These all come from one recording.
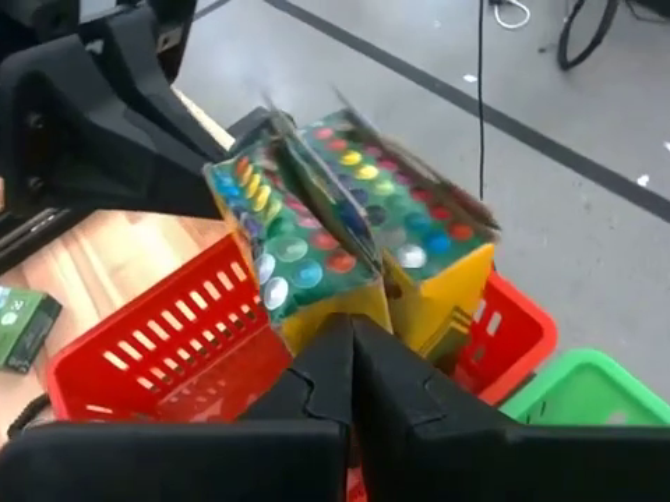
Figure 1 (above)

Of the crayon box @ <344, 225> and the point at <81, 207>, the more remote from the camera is the point at <81, 207>.
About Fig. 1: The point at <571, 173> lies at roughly 146.0 cm from the camera.
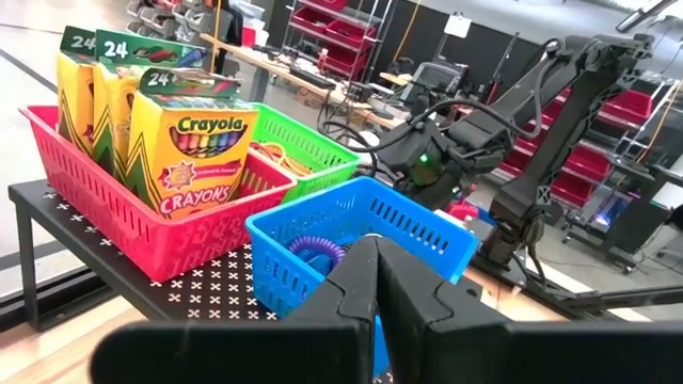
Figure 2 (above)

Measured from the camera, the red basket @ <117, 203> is 19.4 cm away.
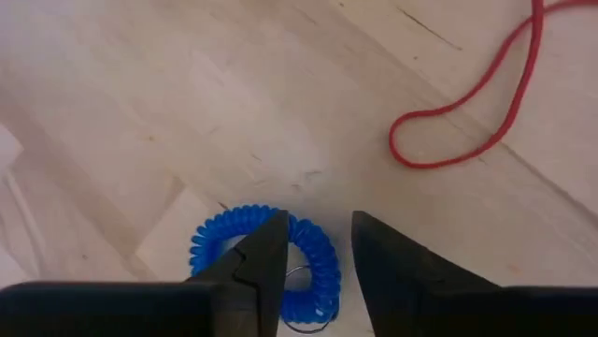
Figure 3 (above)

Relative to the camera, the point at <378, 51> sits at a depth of 11.0 cm.
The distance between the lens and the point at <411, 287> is 6.3 cm.
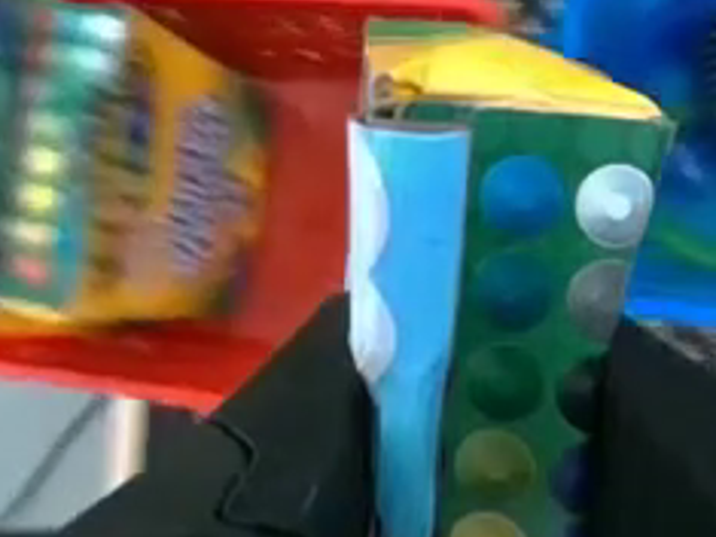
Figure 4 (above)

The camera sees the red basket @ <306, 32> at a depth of 28.0 cm.
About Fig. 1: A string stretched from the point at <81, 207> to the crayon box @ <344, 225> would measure 10.2 cm.
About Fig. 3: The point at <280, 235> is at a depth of 8.4 cm.
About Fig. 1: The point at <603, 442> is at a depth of 3.6 cm.
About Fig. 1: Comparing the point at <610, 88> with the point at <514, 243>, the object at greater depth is the point at <610, 88>.
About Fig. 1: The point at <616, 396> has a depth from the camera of 13.6 cm.
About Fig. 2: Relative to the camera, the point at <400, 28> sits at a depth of 439.2 cm.
